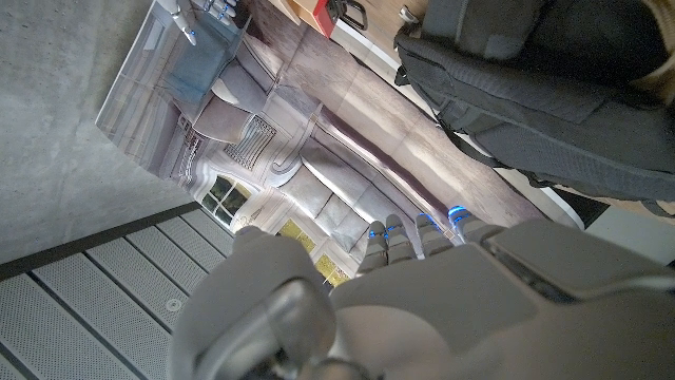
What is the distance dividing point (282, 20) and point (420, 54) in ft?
2.195

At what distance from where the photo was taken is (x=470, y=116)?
0.384 m

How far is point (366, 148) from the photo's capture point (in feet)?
2.716

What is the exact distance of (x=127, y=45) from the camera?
37.11 inches

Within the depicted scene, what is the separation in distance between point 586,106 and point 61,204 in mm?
1758

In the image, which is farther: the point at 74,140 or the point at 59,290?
the point at 59,290

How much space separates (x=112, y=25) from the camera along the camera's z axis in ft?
2.852

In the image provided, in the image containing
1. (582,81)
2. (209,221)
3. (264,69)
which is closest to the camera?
(582,81)

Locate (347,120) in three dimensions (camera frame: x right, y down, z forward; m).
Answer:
(0.031, -0.258, 0.814)

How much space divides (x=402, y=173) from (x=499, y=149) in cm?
40.6

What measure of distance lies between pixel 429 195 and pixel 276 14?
0.758 metres

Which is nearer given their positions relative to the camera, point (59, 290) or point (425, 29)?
point (425, 29)

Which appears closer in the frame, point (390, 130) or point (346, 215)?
point (390, 130)

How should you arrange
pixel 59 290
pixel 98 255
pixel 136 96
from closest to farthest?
pixel 136 96 < pixel 59 290 < pixel 98 255

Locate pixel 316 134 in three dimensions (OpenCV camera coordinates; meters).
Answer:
(-0.081, -0.231, 0.876)

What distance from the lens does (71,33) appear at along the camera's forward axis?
794 millimetres

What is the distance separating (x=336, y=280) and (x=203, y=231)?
1419 mm

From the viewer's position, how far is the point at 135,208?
4.986 ft

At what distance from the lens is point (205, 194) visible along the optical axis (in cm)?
105.2

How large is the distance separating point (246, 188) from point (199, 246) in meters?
1.022

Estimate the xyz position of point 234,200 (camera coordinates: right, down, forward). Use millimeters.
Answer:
(-455, -6, 1024)

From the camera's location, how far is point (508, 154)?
40.3 cm

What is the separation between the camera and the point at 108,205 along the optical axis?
1.331 meters
